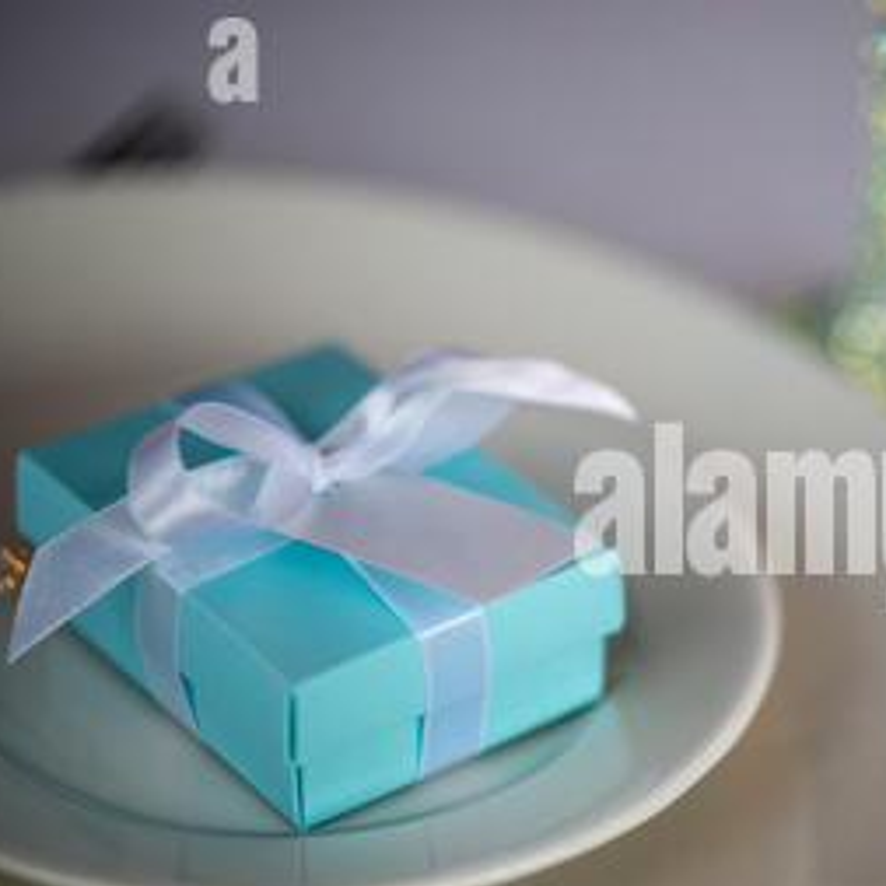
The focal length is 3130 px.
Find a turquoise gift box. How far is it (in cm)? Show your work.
Pixel: (320, 621)
Edge pixels: (19, 509), (579, 705)
Span in the image = √((579 - 19)² + (705 - 509)²) = 593 px
Actual span ≈ 10.0 cm
Depth = focal length × actual span / span in the image = 3130 × 10.0 / 593 = 52.8 cm
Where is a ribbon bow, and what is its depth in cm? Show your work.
Pixel: (323, 492)
Edge pixels: (36, 555), (632, 414)
Span in the image = √((632 - 36)² + (555 - 414)²) = 612 px
Actual span ≈ 10.6 cm
Depth = focal length × actual span / span in the image = 3130 × 10.6 / 612 = 54.2 cm
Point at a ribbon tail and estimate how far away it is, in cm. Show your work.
Pixel: (78, 572)
Edge pixels: (8, 642), (134, 523)
Span in the image = √((134 - 8)² + (642 - 523)²) = 173 px
Actual span ≈ 3.0 cm
Depth = focal length × actual span / span in the image = 3130 × 3.0 / 173 = 54.3 cm
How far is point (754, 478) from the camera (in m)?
0.618
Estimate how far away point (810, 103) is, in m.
0.818
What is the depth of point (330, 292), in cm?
67.1
